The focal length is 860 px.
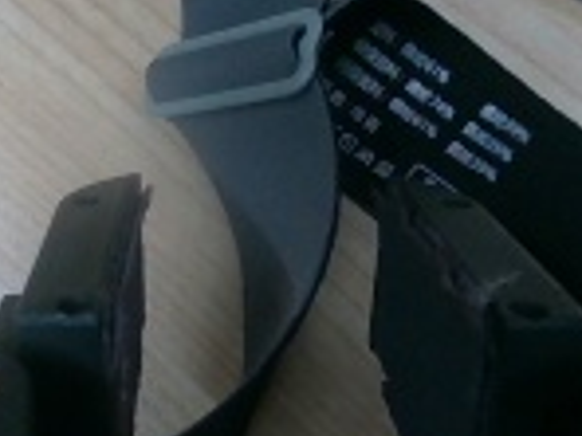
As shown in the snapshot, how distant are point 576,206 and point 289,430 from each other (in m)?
0.05

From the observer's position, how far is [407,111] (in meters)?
0.13

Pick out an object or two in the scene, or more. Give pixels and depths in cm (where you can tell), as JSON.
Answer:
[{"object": "buckle", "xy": [237, 64], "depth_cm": 11.7}, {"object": "black label band", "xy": [446, 104]}]

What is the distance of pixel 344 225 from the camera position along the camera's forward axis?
13.3 centimetres

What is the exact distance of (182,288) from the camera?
0.13 m

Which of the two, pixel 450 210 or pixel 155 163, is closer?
pixel 450 210

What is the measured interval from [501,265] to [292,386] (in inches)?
2.11

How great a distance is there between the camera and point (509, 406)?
0.247 feet

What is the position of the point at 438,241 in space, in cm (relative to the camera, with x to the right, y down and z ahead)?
(1.4, 0.2, 8.8)

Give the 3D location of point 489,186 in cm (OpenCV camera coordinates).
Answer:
(2.9, -0.5, 13.2)

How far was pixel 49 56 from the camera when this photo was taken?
137mm

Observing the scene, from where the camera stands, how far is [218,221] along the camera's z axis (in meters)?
0.13

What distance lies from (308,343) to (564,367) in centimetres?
5.8

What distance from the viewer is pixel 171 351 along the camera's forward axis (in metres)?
0.13

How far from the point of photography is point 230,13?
0.445 feet

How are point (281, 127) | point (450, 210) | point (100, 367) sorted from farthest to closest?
1. point (281, 127)
2. point (450, 210)
3. point (100, 367)

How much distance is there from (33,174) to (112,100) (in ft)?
0.06
